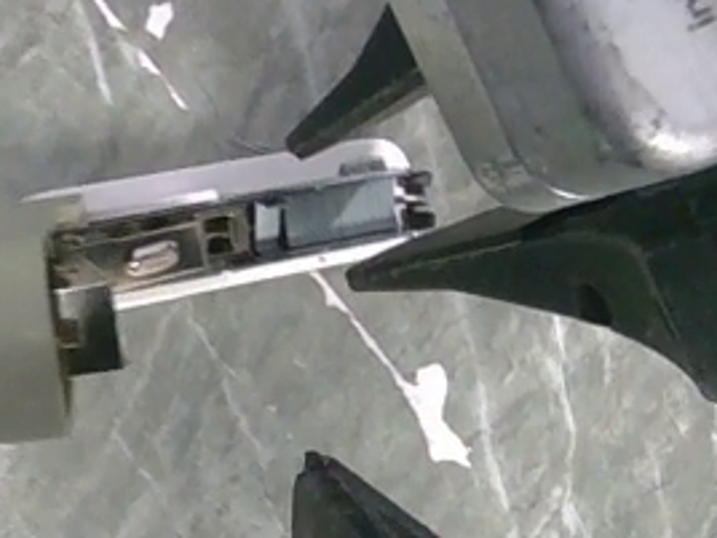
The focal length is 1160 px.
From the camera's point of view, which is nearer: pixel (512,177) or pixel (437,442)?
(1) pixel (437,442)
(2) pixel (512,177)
2
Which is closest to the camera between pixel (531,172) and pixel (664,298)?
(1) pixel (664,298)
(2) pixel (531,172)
2
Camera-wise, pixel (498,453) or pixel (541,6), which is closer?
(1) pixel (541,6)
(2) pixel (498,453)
1
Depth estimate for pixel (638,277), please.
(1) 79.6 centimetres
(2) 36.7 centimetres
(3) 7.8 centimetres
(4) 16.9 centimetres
4
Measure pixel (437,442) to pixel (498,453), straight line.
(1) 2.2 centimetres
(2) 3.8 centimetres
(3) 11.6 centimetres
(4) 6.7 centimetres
1
